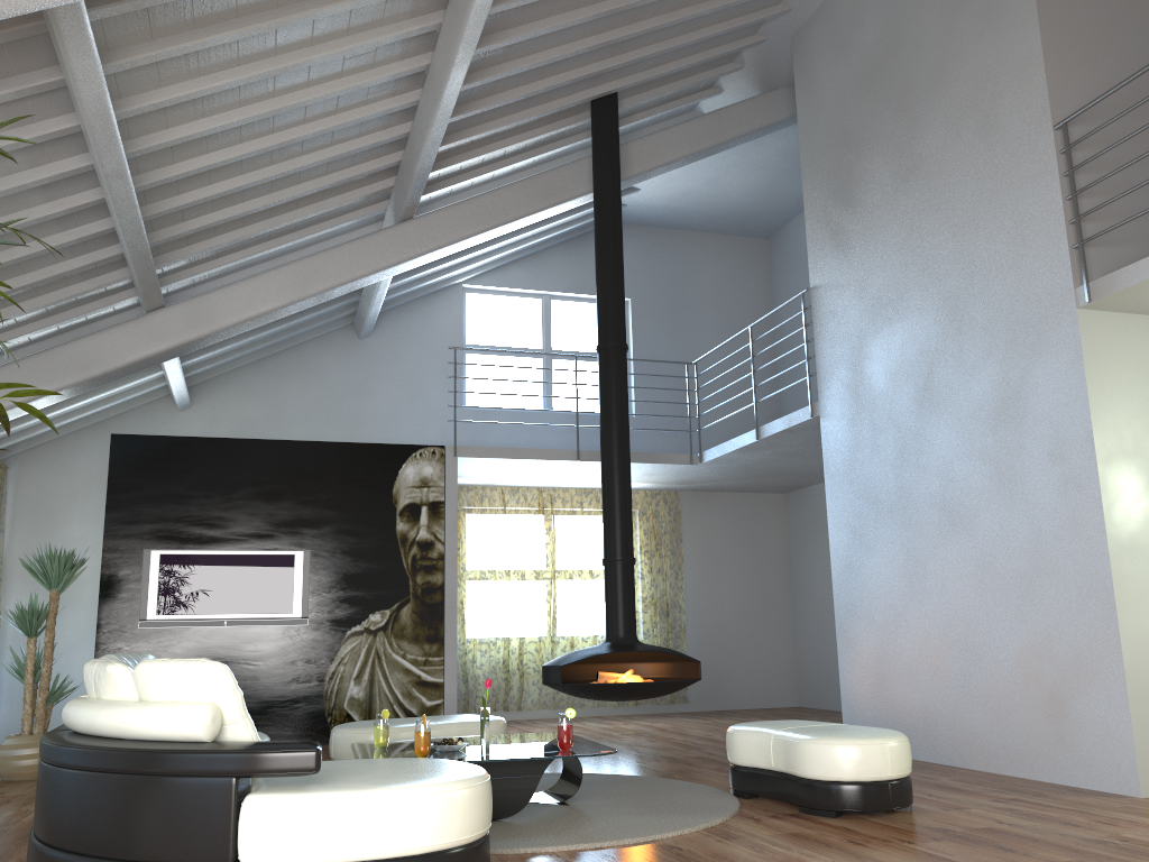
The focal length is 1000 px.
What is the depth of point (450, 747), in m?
4.80
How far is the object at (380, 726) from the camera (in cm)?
497.8
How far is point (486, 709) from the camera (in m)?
5.04
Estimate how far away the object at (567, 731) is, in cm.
474.4
